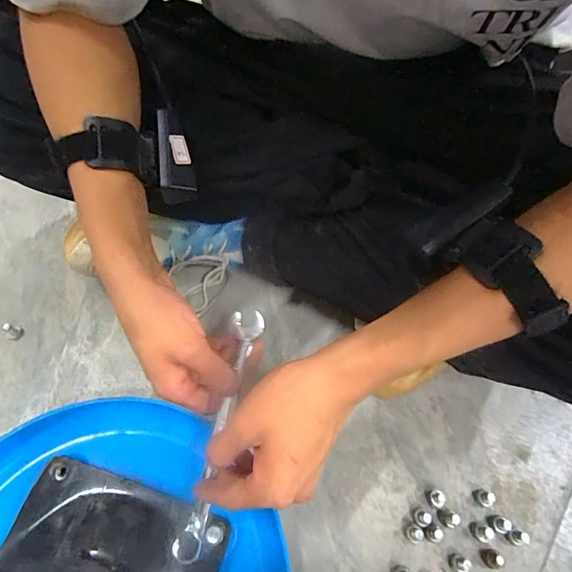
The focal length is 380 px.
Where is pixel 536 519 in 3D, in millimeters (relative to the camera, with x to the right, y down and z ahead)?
(226, 211, 342)

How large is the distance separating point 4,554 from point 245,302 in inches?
11.37

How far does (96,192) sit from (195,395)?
6.40 inches

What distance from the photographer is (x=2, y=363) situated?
0.369 meters

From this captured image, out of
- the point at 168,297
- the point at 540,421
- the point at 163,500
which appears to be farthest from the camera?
the point at 540,421

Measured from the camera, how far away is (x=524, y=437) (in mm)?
378

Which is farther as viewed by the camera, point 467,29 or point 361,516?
point 361,516

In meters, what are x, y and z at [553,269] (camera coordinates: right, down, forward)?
(0.142, -0.009, 0.204)

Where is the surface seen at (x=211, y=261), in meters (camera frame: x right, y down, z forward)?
(-0.082, -0.027, 0.413)

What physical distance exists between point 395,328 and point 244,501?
0.143 metres

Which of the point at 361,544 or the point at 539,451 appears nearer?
the point at 361,544

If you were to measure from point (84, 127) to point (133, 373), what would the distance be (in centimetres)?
23.0

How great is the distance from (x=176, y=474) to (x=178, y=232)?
0.760 feet

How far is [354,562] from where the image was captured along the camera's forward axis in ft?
1.023

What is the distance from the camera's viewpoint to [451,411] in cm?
38.4

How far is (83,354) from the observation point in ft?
1.256

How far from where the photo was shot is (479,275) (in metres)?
0.218

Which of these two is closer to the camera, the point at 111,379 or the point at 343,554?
the point at 343,554

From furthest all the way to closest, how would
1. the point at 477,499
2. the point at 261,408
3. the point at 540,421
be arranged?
the point at 540,421
the point at 477,499
the point at 261,408

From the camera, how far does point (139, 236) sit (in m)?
0.268

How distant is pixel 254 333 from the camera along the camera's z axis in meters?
0.308

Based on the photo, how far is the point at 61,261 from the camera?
445 millimetres

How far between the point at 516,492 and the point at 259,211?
0.361 metres
